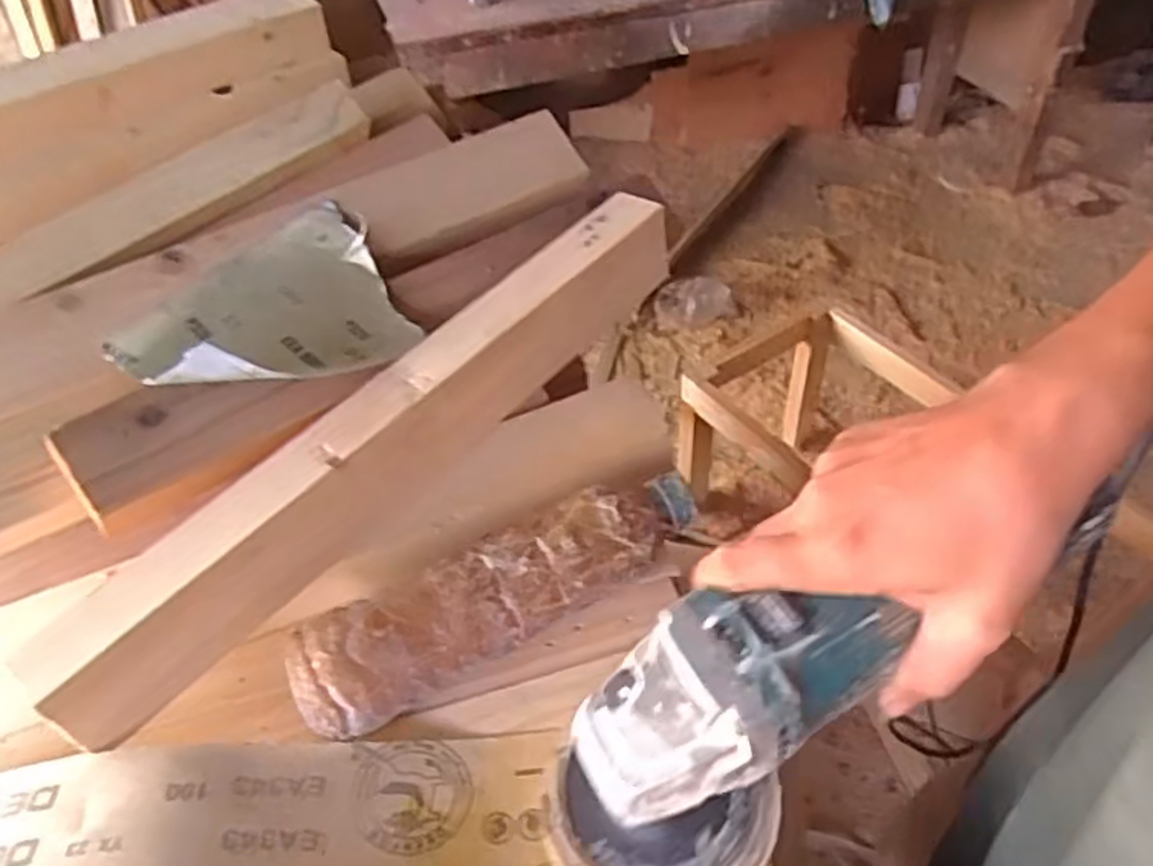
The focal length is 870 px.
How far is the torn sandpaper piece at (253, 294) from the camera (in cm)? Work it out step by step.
Endpoints: (120, 369), (364, 224)
Physical size ≈ 16.1 cm
Size in the image = √((364 - 120)² + (369 - 224)²) = 284 px
Distance = focal length · physical size / size in the image = 870 · 16.1 / 284 = 49.3 cm
